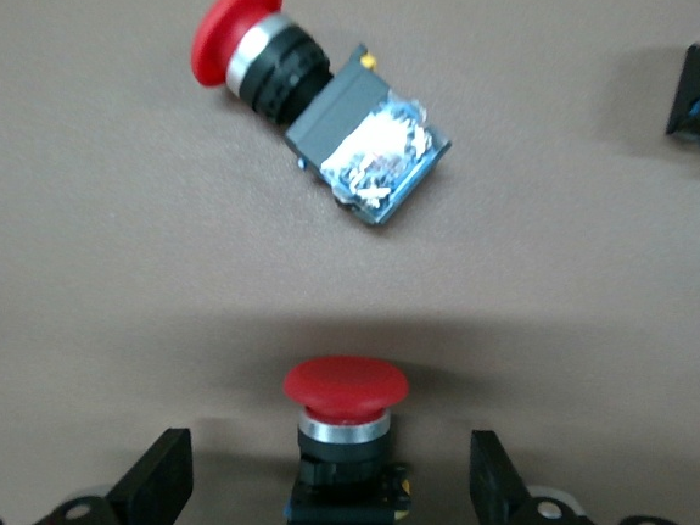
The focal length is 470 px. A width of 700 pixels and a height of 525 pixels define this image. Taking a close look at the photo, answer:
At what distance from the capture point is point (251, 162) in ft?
0.549

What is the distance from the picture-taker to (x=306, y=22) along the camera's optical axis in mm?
167

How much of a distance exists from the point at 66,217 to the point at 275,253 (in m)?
0.076

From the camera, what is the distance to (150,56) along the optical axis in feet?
0.552

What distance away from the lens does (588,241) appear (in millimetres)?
164

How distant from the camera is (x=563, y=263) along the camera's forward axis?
0.164m

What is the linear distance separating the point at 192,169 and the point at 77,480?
0.386 ft

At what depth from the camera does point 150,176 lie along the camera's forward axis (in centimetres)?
16.8

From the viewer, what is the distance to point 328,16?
16.7 centimetres

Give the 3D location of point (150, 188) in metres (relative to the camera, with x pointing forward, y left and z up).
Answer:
(0.168, 0.071, 0.026)

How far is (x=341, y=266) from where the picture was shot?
0.166 m

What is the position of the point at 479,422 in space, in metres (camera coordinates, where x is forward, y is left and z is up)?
(0.165, -0.046, -0.056)

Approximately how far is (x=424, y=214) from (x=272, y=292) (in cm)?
6.0

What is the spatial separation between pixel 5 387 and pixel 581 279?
208mm

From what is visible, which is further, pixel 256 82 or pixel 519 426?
pixel 519 426

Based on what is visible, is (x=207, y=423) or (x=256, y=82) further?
(x=207, y=423)

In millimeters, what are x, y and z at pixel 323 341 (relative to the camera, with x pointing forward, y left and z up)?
(167, 9, -28)

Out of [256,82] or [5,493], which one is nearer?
[256,82]

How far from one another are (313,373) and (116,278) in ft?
0.262

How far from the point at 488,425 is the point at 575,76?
0.127 meters

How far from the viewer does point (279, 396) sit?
167 mm
